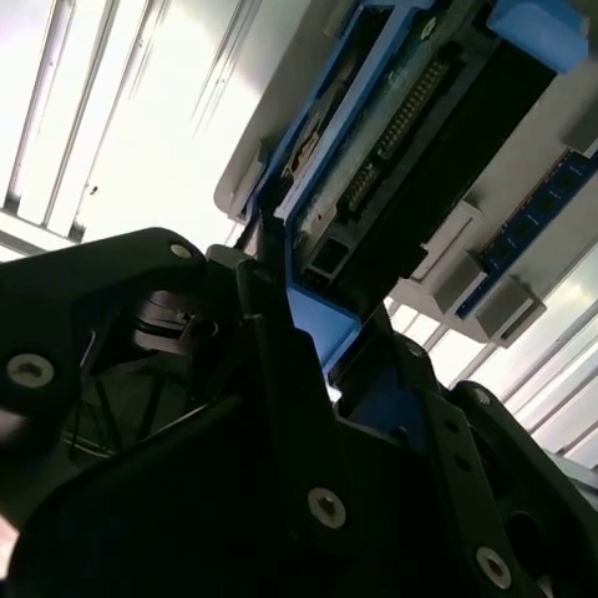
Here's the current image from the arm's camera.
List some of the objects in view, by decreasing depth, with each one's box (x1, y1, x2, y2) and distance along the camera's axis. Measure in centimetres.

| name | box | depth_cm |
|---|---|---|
| light blue plastic object | [288, 284, 361, 373] | 12.1 |
| dark blue plastic part | [349, 368, 425, 452] | 10.9 |
| light blue plastic object | [487, 0, 588, 74] | 8.3 |

